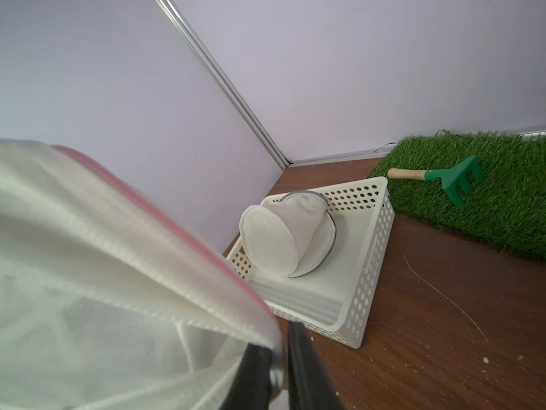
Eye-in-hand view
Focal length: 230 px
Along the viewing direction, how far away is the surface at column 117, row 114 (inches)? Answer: 25.0
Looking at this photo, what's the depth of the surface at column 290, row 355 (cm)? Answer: 8.1
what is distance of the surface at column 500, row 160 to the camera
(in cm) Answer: 35.1
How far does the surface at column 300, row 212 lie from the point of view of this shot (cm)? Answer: 46.5
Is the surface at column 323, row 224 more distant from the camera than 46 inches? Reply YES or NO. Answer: NO
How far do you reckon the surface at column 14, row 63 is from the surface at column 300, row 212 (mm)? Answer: 734
